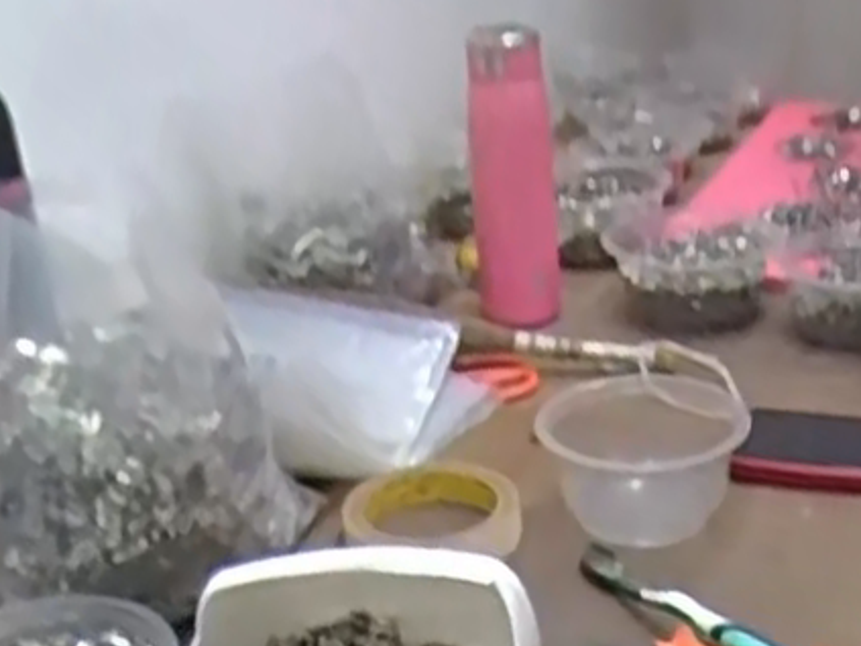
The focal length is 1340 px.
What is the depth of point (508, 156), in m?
0.98
